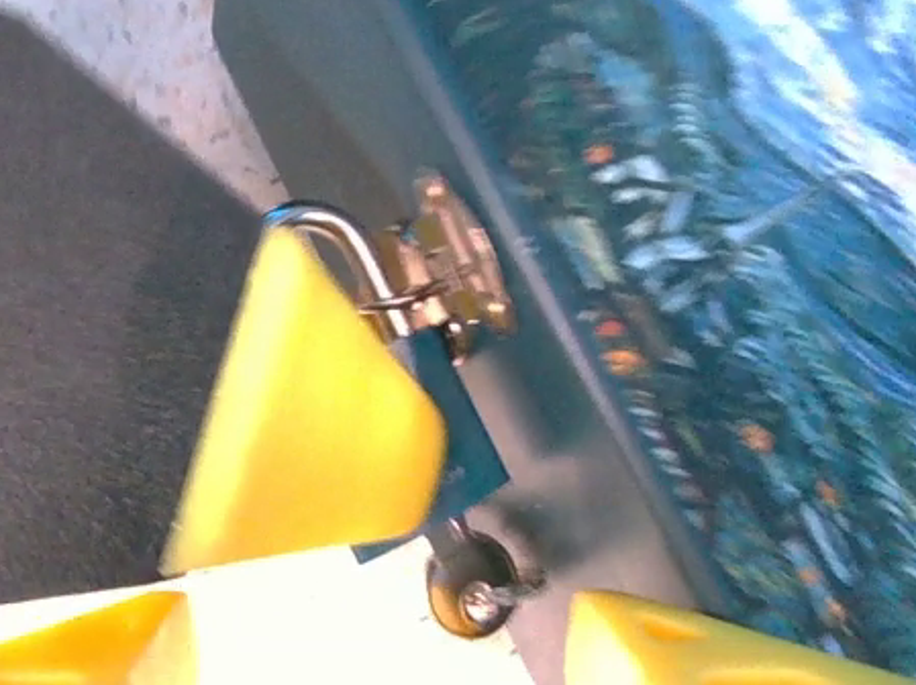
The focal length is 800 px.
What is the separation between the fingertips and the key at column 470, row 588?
The gap is 1.8 cm.
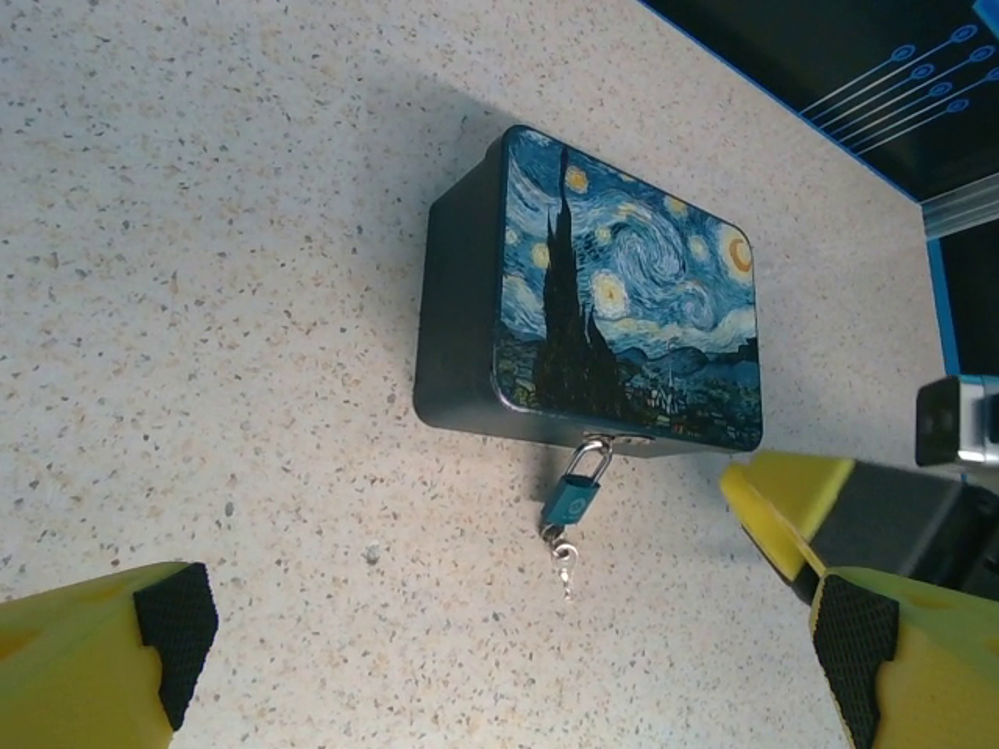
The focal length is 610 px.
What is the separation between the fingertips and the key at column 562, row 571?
The gap is 24.4 cm.
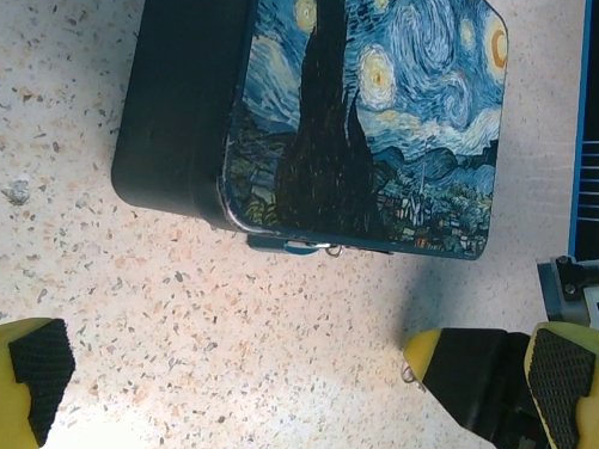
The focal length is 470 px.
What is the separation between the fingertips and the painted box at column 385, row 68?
The gap is 11.3 cm.
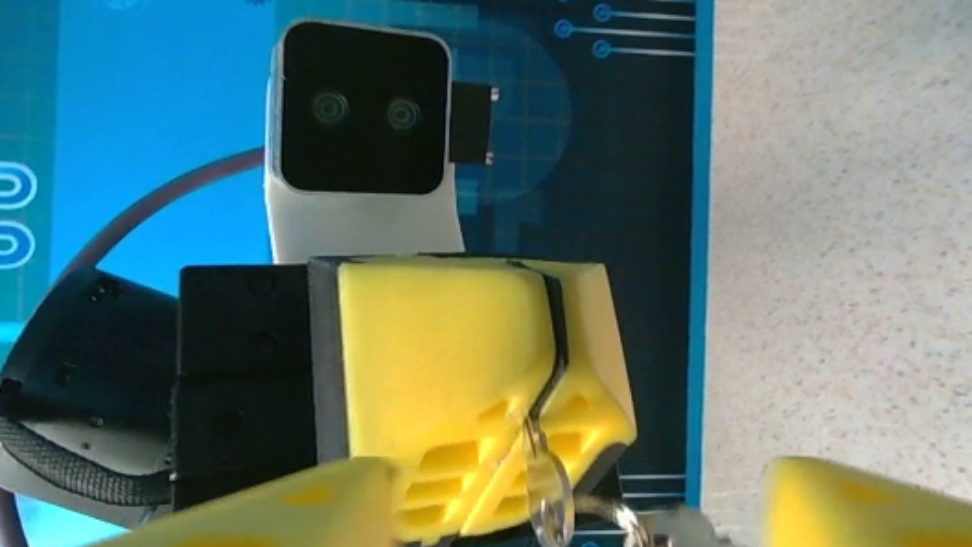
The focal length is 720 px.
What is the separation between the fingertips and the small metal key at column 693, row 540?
The gap is 2.8 cm.
